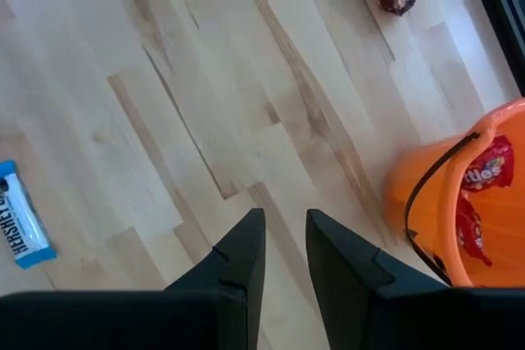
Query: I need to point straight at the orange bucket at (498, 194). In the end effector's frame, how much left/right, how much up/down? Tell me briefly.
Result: Shift 22.5 cm right and 7.6 cm down.
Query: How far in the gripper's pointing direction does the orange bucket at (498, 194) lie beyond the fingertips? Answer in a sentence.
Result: Counting only the direction the gripper points, the orange bucket at (498, 194) is ahead of the jaw tips by 19.2 cm.
